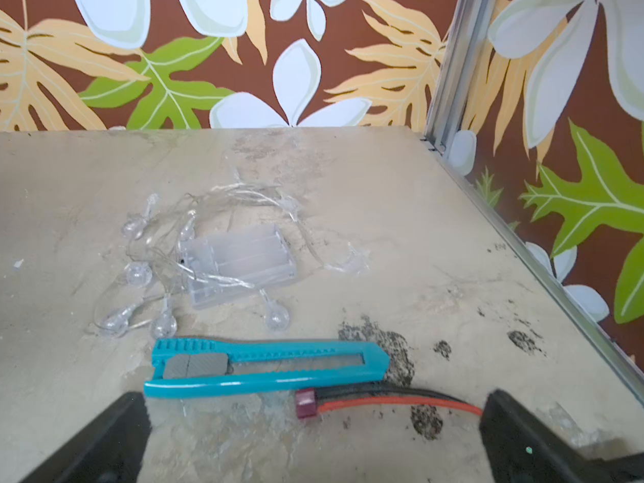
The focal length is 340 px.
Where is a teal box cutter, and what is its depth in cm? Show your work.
Location: (190, 363)
Edges: (154, 368), (387, 368)
Apparent size = 387 - 154 = 233 px
Real size: about 13.8 cm
Distance from the camera = focal length * real size / apparent size = 340 * 13.8 / 233 = 20.1 cm
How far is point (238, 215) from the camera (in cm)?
32.6
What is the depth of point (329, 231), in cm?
31.7
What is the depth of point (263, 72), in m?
0.453
